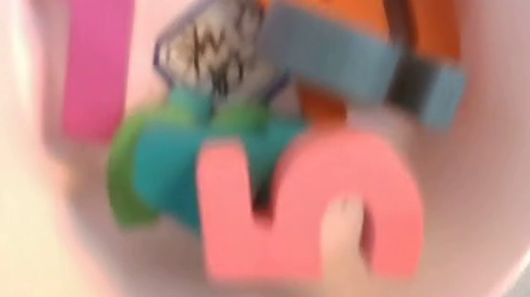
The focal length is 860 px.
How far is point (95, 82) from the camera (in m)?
0.171
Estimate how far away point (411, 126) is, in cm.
19.4
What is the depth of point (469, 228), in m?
0.179
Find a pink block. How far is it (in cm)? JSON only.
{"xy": [326, 166], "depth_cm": 14.8}
